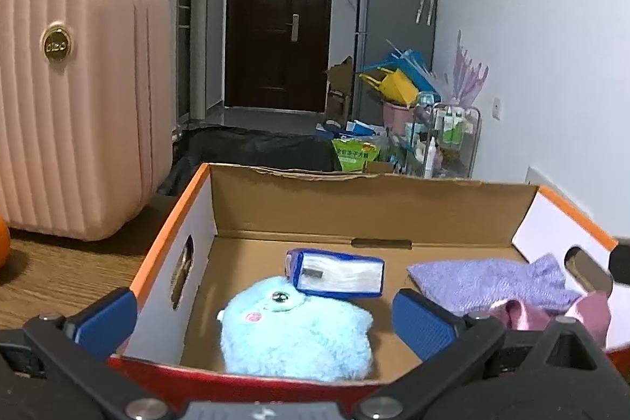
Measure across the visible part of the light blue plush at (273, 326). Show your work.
Physical size ≈ 8.2 cm
Endpoints: (221, 322), (366, 334)
Size in pixels = sqrt((366 - 221)^2 + (334 - 322)^2) = 145 px
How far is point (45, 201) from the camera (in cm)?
31.0
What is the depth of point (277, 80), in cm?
457.2
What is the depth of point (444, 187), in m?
0.338
